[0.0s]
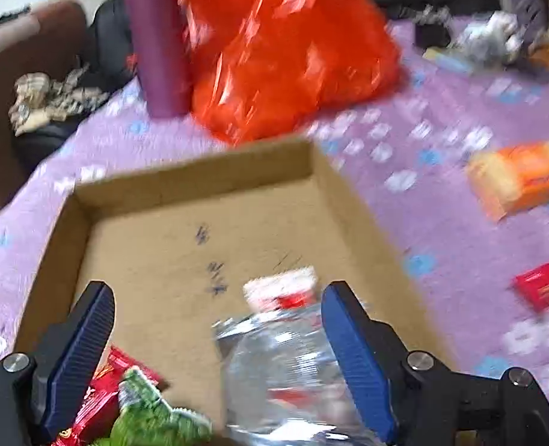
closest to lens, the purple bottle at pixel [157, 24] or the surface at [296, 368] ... The surface at [296, 368].
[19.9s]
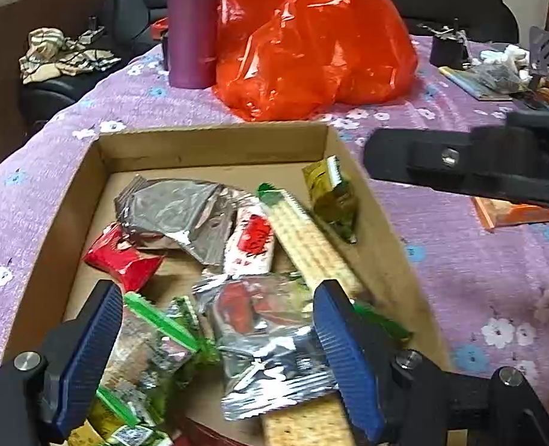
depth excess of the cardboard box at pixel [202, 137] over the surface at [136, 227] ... 76 mm.
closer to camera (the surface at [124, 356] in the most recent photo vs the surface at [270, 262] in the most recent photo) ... The surface at [124, 356] in the most recent photo.
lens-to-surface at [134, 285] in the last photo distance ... 197 mm.
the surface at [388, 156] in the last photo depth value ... 125 mm.
